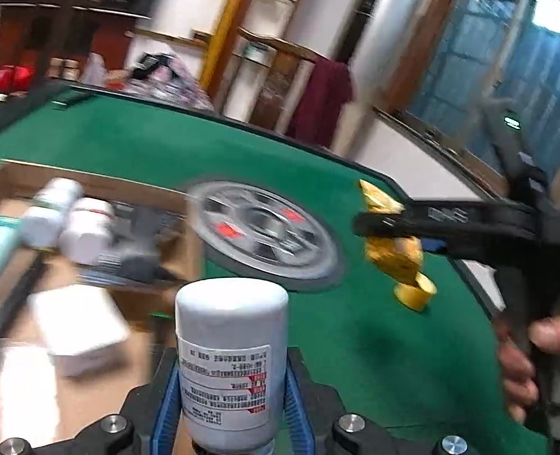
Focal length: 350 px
distance camera point (229,157)
A) 0.58 m
B) 0.38 m
C) 1.33 m
D) 0.88 m

A

Okay, the maroon garment at pixel (317,102) versus the tall silver standing air conditioner at pixel (383,24): which one's closer to the camera?
A) the maroon garment
B) the tall silver standing air conditioner

A

Which is closer to where the photo was taken from, point (493,436) or point (231,46)?
A) point (231,46)
B) point (493,436)

B

Calculate the distance from point (456,165) to the maroon garment at pixel (317,102).
A) 0.26 m
B) 0.37 m
C) 0.52 m
D) 0.74 m

D

which is deeper point (254,107) or point (45,130)
A) point (254,107)
B) point (45,130)

A

Give me the depth of point (253,384).
A) 0.09 m
B) 0.14 m

A

what is distance of point (456,165) to the camera
A) 2.84 m
B) 0.79 m
C) 1.50 m
D) 5.36 m

C

Checking: how far is the tall silver standing air conditioner at pixel (383,24) from point (254,107)?
A) 1.04 m
B) 0.50 m

A

